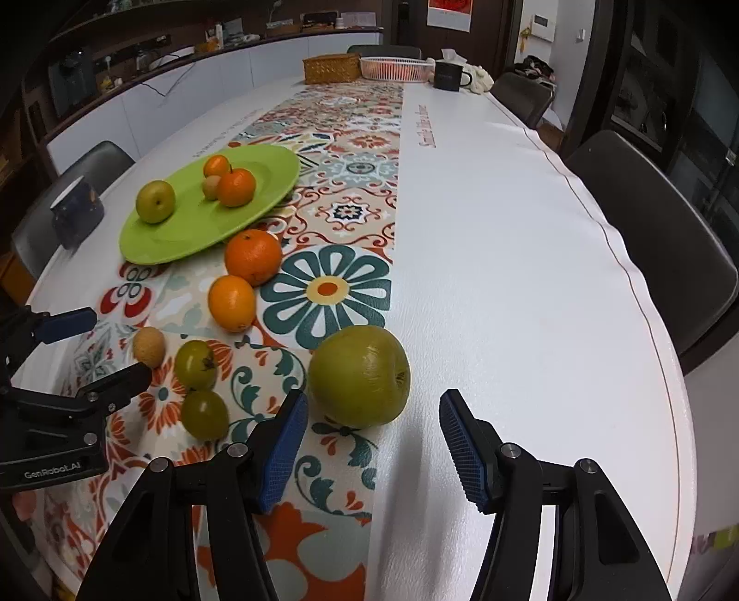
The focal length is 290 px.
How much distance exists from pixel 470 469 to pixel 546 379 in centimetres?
11.4

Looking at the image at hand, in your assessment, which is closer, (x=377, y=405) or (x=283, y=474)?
(x=283, y=474)

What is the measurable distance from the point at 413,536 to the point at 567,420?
11.7 cm

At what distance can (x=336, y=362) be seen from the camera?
116mm

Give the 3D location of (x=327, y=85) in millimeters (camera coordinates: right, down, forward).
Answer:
(-140, -696, 634)

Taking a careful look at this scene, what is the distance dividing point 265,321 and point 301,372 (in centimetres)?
4.6

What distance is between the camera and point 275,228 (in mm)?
230

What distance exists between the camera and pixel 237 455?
0.071m

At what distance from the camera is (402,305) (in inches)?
7.37

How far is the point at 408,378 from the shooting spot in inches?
4.98

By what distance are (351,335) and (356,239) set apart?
0.123 meters

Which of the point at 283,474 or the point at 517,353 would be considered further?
the point at 517,353

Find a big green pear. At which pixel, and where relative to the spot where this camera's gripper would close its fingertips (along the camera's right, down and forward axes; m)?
[359, 375], offset (-0.007, -0.014, -0.017)

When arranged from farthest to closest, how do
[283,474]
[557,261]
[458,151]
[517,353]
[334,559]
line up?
[458,151]
[557,261]
[517,353]
[334,559]
[283,474]

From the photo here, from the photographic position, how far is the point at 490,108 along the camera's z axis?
1.786 feet

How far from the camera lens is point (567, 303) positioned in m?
0.194

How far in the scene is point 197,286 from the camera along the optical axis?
19.4 centimetres

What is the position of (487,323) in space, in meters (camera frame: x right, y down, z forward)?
(0.076, 0.003, 0.181)

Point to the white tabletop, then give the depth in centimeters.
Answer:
(508, 278), 20.5 centimeters
